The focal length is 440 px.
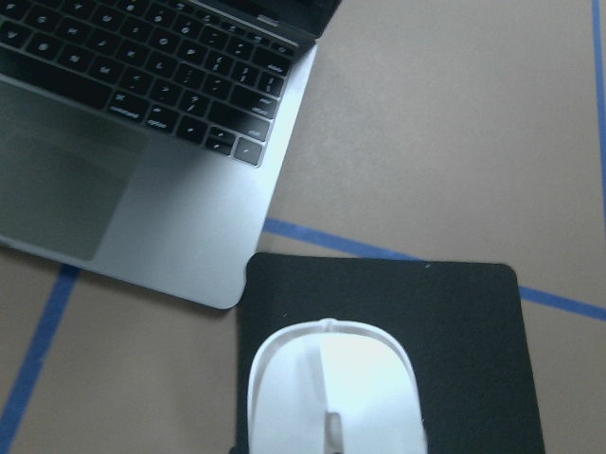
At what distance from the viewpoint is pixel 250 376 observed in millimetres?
253

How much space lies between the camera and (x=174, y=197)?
0.266 meters

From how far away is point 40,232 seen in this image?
23.9 cm

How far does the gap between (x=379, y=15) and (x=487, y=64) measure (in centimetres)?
10.7

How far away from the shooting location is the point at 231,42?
30.9 centimetres

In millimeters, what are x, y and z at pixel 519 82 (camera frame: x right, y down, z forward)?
(194, -131, 394)

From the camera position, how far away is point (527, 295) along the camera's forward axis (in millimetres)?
330

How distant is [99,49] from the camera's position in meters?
0.278

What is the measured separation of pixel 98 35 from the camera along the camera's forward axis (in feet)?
0.922

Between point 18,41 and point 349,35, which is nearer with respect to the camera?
point 18,41

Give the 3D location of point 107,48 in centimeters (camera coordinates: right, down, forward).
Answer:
(-12.5, -11.5, 28.0)

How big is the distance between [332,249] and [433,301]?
80 mm

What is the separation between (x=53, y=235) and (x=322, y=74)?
0.704 ft

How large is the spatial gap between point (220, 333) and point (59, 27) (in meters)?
0.216

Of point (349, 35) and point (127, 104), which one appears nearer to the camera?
point (127, 104)

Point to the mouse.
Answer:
(331,388)

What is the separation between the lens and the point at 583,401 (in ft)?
1.040

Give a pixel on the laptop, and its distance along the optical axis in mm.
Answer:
(143, 161), 266 mm

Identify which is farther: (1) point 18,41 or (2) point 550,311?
(2) point 550,311
